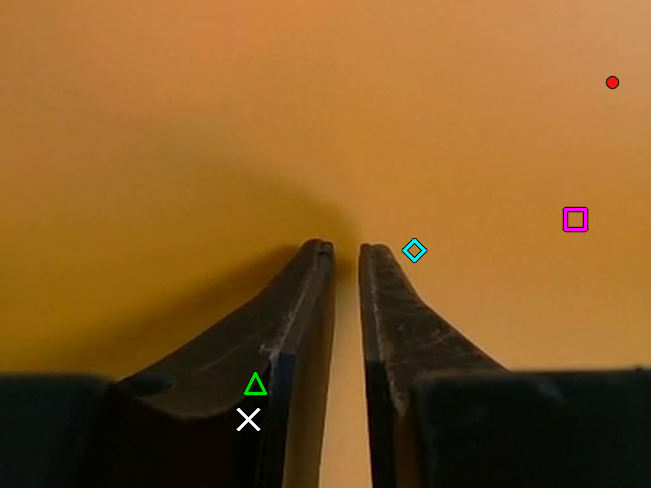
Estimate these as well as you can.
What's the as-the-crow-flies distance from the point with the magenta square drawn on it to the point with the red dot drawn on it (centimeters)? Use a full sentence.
As the crow flies, the point with the magenta square drawn on it to the point with the red dot drawn on it is 3.6 cm.
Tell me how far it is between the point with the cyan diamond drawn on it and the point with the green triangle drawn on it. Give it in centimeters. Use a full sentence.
Measured point to point, the point with the cyan diamond drawn on it and the point with the green triangle drawn on it are 8.8 cm apart.
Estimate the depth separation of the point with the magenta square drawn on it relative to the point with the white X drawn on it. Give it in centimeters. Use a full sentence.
Subtracting the depth of the point with the white X drawn on it from that of the point with the magenta square drawn on it gives 10.7 cm.
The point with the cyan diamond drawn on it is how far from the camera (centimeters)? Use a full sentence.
The depth of the point with the cyan diamond drawn on it is 15.9 cm.
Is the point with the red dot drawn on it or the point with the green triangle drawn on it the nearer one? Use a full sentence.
Checking the point with the red dot drawn on it against the point with the green triangle drawn on it, the one with less depth is the point with the green triangle drawn on it.
